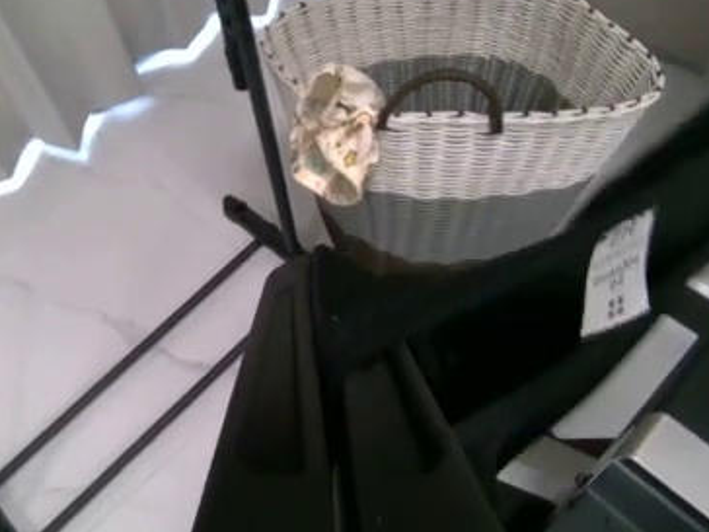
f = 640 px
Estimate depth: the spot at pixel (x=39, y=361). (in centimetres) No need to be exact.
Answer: roughly 113 centimeters
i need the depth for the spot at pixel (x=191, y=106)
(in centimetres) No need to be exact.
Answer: roughly 149 centimeters
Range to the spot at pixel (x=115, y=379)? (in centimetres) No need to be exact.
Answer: roughly 111 centimeters
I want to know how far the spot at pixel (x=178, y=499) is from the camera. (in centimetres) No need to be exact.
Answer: roughly 99 centimeters
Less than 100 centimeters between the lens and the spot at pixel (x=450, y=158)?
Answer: yes
